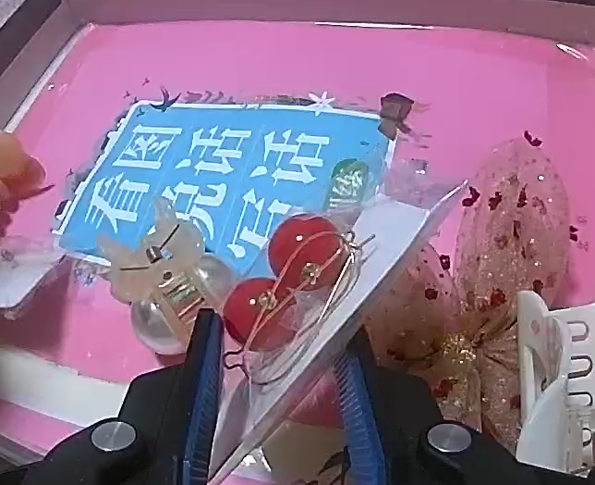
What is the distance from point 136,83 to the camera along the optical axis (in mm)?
261

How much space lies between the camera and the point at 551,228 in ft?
0.493

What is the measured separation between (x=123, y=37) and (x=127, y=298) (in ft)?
0.564

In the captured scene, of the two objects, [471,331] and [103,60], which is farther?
[103,60]

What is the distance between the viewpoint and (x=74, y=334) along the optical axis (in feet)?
0.629

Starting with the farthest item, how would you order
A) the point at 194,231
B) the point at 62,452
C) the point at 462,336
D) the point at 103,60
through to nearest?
1. the point at 103,60
2. the point at 194,231
3. the point at 462,336
4. the point at 62,452

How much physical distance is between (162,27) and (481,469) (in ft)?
0.903

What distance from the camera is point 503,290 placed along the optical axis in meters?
0.147

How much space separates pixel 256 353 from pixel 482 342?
0.207 feet

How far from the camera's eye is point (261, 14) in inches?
10.48

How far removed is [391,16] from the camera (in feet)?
0.810

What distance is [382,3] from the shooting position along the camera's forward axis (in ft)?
0.801

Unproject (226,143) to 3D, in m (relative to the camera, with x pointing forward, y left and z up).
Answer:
(0.224, 0.028, 0.039)

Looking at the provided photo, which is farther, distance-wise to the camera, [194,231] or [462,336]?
[194,231]

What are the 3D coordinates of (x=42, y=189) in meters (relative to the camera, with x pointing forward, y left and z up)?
(0.232, 0.112, 0.022)

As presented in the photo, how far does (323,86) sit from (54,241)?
0.425 ft

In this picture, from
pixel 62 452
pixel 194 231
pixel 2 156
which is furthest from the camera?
pixel 2 156

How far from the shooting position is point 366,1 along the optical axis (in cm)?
24.6

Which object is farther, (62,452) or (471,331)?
(471,331)

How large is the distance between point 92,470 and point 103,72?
0.246m

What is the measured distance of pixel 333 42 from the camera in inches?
9.86

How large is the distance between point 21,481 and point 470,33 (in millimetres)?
243

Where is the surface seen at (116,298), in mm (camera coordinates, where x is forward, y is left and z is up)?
(196, 64, -21)
